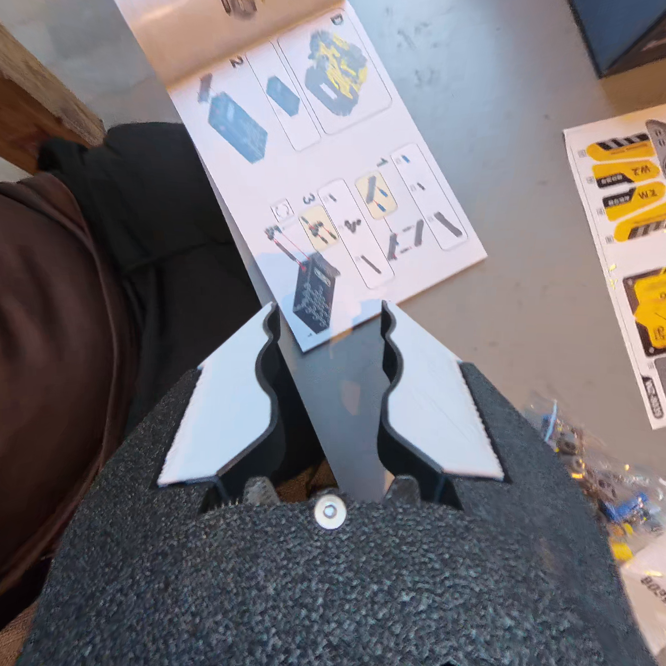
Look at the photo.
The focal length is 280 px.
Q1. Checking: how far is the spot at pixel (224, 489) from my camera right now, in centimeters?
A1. 6.2 centimeters.

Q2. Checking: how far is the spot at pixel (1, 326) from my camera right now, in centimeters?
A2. 17.4 centimeters.

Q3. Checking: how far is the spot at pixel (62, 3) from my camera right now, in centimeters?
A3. 90.4 centimeters.

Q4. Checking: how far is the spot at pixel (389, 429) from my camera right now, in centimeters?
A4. 7.2 centimeters.

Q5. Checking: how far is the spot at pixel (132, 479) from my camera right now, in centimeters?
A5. 6.0 centimeters.

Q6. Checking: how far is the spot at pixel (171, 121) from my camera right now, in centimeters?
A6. 89.2 centimeters.

